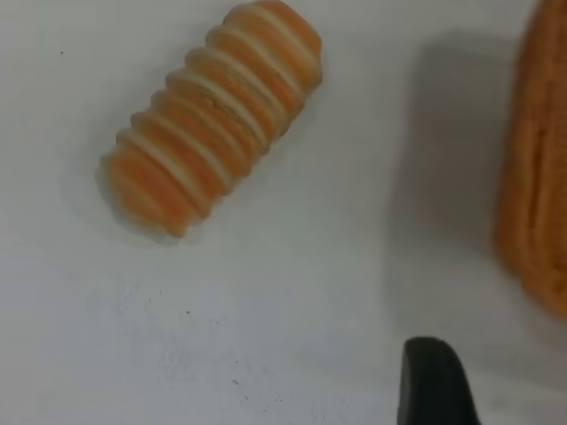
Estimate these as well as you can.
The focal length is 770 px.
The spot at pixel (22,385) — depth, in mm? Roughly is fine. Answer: around 315 mm
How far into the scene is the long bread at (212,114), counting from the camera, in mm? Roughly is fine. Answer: around 315 mm
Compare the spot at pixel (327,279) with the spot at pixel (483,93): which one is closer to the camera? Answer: the spot at pixel (327,279)
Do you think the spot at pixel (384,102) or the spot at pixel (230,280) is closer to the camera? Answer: the spot at pixel (230,280)
